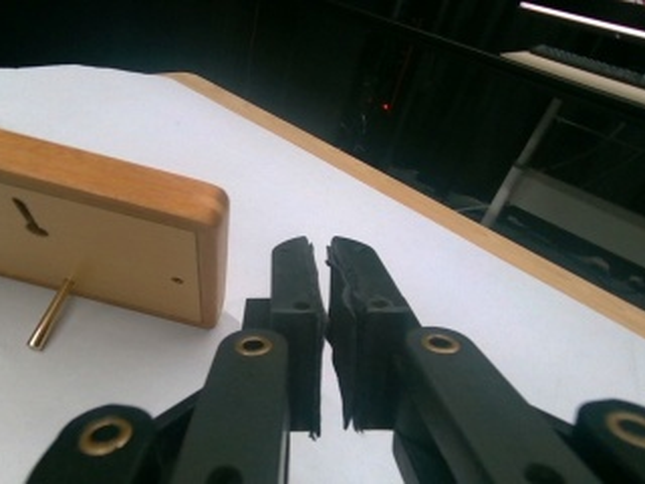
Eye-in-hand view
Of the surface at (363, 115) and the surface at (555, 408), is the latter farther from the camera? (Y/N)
N
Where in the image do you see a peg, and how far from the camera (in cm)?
(51, 313), 22 cm
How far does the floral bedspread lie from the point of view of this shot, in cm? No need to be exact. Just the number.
not in frame
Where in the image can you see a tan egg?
not in the image
